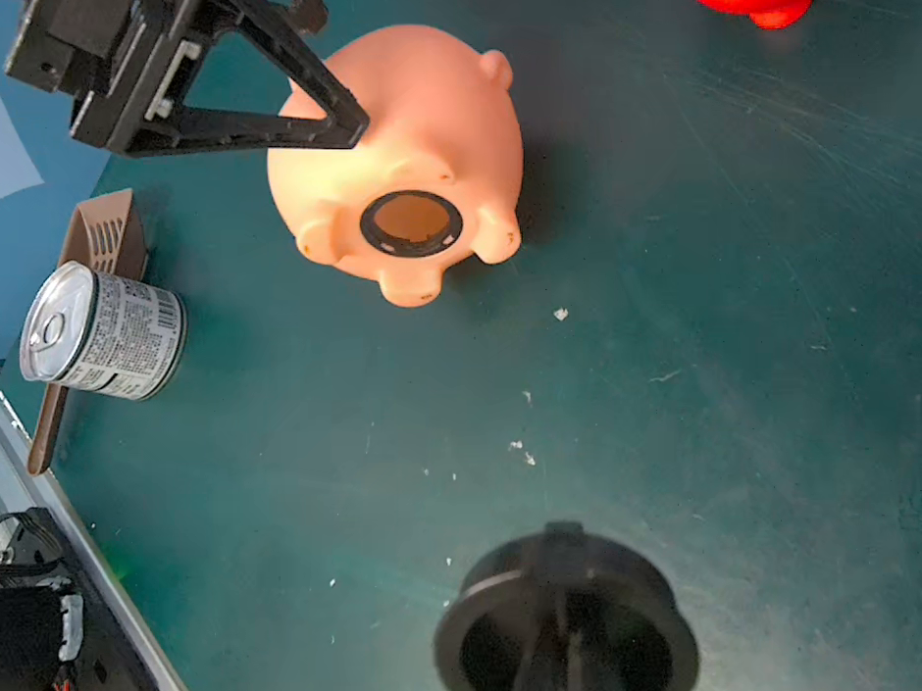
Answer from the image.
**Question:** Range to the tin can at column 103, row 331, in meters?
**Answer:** 0.415 meters.

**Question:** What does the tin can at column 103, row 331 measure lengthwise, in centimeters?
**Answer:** 10.0 centimeters.

